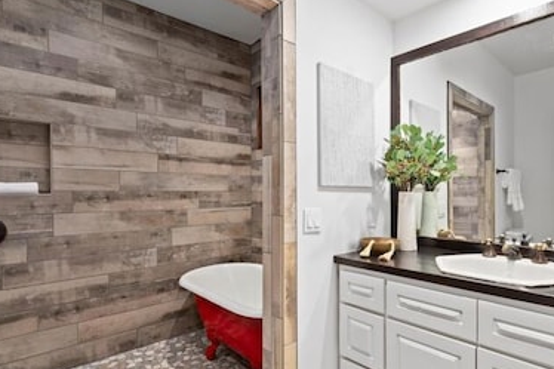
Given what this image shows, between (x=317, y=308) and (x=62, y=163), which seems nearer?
(x=317, y=308)

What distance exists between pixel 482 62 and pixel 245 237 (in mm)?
2488

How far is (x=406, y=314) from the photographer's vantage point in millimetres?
1589

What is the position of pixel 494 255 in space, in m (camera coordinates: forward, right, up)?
(1.72, 1.09, -0.35)

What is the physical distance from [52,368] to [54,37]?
215cm

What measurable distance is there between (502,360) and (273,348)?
3.19 feet

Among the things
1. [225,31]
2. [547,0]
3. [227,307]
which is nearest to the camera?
[547,0]

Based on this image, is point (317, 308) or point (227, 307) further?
point (227, 307)

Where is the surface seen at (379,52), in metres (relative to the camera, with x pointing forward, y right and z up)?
(2.27, 0.66, 0.82)

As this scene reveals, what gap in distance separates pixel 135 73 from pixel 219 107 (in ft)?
2.45

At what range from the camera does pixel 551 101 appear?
5.59ft

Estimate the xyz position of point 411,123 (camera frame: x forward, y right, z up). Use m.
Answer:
(2.25, 0.85, 0.38)

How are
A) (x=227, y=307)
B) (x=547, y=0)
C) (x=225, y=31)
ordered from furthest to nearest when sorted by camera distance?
(x=225, y=31)
(x=227, y=307)
(x=547, y=0)

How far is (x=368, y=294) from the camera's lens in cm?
176

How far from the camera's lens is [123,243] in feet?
9.30

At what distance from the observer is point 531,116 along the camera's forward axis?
5.82 ft

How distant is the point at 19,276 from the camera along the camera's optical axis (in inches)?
95.8

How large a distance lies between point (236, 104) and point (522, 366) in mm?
2953

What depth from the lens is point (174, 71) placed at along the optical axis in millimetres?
3106

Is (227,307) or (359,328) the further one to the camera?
(227,307)

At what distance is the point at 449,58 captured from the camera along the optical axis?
6.76 ft

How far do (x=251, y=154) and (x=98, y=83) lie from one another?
1.39m

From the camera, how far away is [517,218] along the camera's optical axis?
180cm
